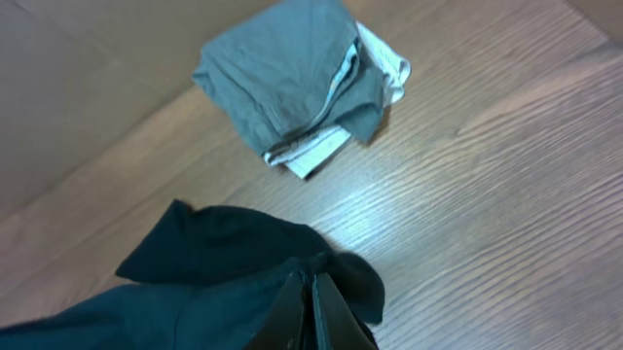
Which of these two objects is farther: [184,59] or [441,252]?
[184,59]

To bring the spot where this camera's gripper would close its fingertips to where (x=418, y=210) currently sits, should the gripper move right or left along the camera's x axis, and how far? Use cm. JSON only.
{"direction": "right", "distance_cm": 16.6}

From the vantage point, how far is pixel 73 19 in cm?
44.9

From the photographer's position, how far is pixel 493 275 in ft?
1.42

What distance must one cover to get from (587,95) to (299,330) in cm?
58.0

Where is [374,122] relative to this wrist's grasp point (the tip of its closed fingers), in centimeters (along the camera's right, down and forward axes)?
(9.9, -11.3, 38.4)

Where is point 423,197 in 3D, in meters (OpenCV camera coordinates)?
(0.176, 0.037, 0.481)

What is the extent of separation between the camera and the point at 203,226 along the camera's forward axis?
55.8 cm

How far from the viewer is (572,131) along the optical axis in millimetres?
446

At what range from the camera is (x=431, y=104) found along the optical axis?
1.678 feet

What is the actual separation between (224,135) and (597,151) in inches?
23.22

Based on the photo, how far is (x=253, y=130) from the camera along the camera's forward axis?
1.577 ft

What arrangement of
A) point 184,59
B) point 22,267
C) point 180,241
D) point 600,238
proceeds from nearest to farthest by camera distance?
point 600,238, point 180,241, point 184,59, point 22,267

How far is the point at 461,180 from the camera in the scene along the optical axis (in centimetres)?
47.2

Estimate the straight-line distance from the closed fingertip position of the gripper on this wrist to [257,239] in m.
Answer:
0.44

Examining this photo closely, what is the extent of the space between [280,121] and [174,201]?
282 millimetres

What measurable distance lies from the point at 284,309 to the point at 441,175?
0.46m

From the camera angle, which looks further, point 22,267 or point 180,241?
point 22,267

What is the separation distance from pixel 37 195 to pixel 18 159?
0.14 metres

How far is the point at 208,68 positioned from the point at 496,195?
48.4cm

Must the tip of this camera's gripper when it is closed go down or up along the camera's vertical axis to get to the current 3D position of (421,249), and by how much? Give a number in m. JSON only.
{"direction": "down", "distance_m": 0.077}

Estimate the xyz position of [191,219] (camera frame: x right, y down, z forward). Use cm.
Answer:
(-21.3, 8.3, 57.2)

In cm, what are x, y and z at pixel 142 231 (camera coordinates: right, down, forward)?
(-32.1, 11.3, 60.7)

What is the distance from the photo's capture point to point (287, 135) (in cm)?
47.3

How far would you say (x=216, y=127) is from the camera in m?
0.62

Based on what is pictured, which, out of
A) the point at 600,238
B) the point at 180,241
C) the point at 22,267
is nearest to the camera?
the point at 600,238

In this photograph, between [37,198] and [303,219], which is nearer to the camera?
[303,219]
